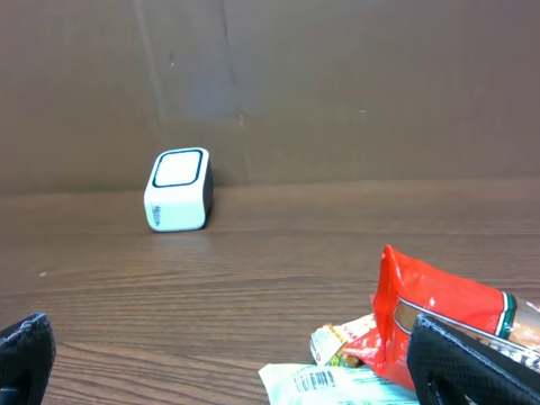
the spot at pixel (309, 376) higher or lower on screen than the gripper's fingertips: lower
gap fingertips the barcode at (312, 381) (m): 0.148
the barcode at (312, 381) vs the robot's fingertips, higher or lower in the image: lower
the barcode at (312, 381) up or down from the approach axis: down
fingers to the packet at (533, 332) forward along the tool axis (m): 0.065
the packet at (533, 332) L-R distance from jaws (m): 0.151 to the right
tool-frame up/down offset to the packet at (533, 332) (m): 0.063 down
